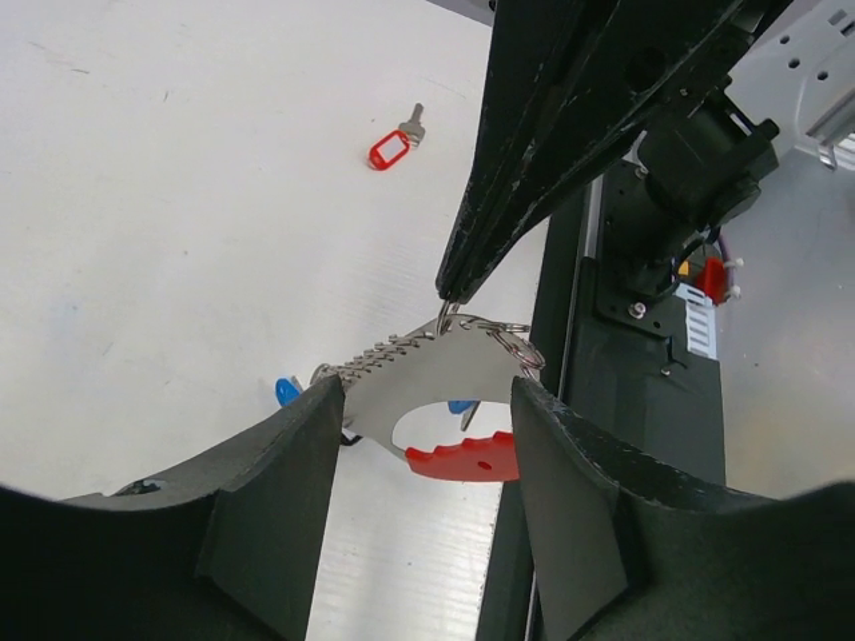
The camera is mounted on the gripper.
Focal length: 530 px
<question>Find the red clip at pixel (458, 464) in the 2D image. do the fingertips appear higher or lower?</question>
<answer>higher</answer>
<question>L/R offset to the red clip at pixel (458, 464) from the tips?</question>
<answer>16 mm right</answer>
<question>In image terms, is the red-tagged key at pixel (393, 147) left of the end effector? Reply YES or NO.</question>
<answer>YES</answer>
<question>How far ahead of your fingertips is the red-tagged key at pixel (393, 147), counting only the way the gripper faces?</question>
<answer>approx. 335 mm</answer>
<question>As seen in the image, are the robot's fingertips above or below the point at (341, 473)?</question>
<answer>above</answer>
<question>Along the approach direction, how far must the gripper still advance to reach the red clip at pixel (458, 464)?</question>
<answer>approx. 32 mm</answer>
